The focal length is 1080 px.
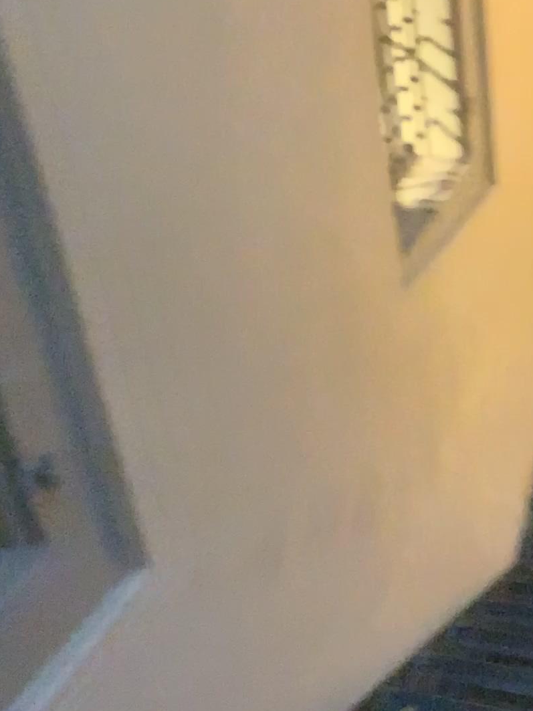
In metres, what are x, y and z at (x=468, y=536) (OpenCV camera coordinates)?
(0.73, 0.65, 3.94)

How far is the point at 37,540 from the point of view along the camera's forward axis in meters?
1.79

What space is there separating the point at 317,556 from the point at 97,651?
95cm

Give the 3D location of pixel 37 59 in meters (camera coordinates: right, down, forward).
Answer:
(-0.34, -0.43, 1.57)

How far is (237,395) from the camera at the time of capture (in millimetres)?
2241

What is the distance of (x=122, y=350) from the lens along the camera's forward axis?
1848 millimetres

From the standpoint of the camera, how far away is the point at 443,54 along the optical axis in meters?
3.65

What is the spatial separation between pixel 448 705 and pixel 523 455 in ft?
6.23

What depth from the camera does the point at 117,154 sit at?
69.3 inches

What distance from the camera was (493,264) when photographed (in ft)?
13.2

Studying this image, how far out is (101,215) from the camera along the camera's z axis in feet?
5.73

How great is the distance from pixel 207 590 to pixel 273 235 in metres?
0.74

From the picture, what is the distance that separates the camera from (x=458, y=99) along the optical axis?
145 inches

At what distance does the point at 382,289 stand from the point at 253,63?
38.6 inches

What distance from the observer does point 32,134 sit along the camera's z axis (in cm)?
159

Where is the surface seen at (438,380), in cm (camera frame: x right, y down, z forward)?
(56, 8, 350)
